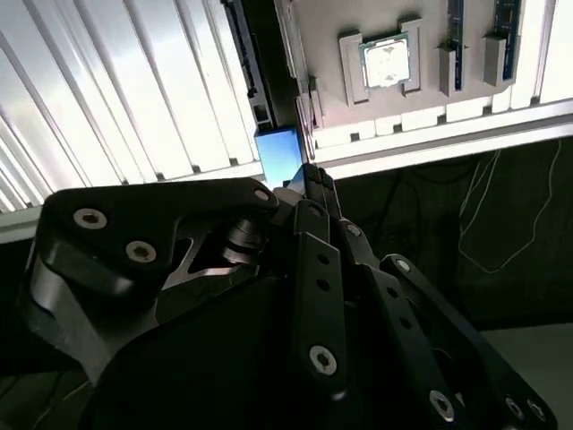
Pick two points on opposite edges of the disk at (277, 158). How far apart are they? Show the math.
Actual span ≈ 2.0 cm
Endpoints: (261, 162), (300, 153)
Span in pixels = sqrt((300 - 261)^2 + (162 - 153)^2) = 40 px
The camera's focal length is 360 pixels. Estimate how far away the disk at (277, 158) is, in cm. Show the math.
Depth = focal length * actual span / span in pixels = 360 * 2.0 / 40 = 18.0 cm
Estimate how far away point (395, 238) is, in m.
1.40
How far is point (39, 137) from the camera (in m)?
0.34
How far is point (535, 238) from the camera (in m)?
1.40
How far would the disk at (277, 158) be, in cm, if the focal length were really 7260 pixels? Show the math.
Depth = focal length * actual span / span in pixels = 7260 * 2.0 / 40 = 363.0 cm
